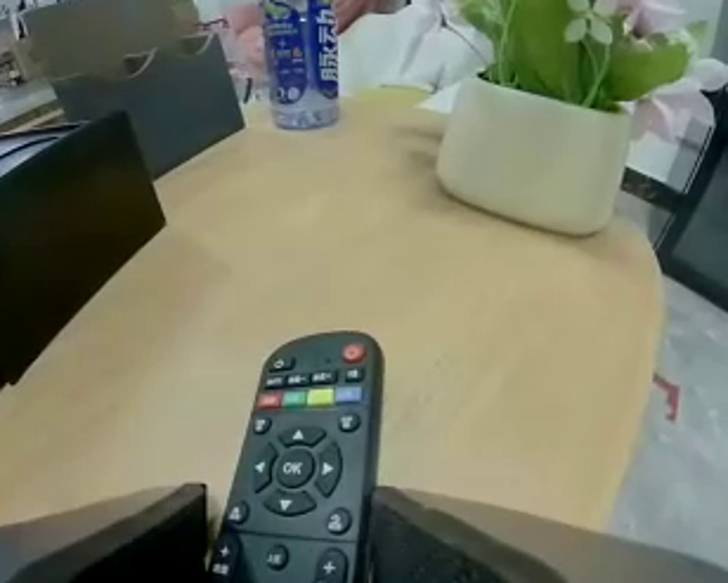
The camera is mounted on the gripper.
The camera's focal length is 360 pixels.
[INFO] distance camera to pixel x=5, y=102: 91 inches.
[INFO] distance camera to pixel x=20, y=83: 139 inches.
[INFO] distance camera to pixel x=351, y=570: 3 inches.
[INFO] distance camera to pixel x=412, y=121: 15 inches.
